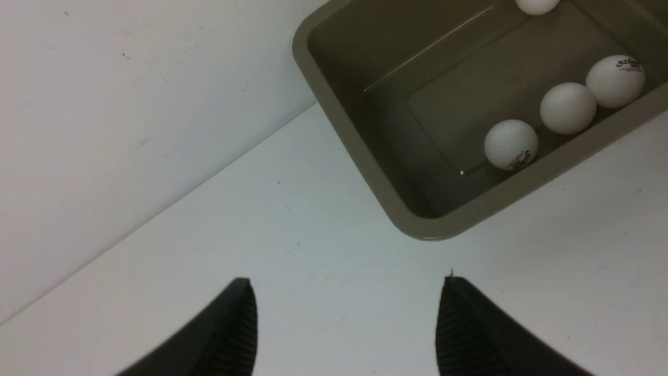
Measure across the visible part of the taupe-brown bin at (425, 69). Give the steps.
Actual size ≈ 19.6 cm
Edge pixels: (329, 119), (649, 119)
Apparent size = 649 - 329 = 320 px
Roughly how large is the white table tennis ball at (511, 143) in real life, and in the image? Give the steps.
Actual size ≈ 3.9 cm
Edge pixels: (511, 119), (511, 170)
Apparent size = 170 - 119 = 51 px
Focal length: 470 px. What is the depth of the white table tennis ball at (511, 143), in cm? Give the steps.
Distance from the camera = focal length · actual size / apparent size = 470 · 3.9 / 51 = 35.9 cm
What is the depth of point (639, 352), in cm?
31.2
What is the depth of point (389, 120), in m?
0.439
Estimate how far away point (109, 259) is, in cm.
48.8
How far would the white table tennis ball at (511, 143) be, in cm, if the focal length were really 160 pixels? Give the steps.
Distance from the camera = focal length · actual size / apparent size = 160 · 3.9 / 51 = 12.2 cm
